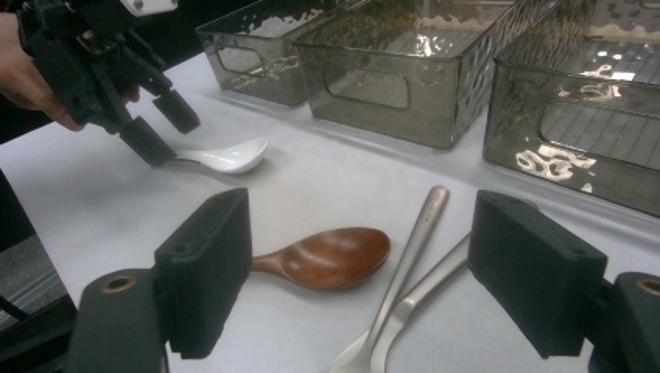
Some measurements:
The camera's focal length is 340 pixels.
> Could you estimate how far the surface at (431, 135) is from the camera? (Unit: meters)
Depth: 0.27 meters.
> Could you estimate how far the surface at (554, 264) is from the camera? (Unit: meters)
Depth: 0.07 meters.
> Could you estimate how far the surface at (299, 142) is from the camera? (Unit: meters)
Depth: 0.32 meters.
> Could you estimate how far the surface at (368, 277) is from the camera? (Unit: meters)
Depth: 0.20 meters.
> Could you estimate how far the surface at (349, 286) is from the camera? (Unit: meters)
Depth: 0.19 meters.
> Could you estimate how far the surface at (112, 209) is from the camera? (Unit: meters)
Depth: 0.29 meters.
